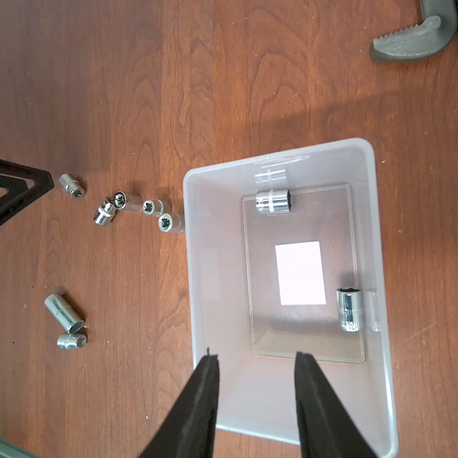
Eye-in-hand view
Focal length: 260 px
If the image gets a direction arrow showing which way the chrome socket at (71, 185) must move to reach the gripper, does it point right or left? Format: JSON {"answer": "right"}
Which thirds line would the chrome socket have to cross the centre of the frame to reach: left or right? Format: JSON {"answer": "right"}
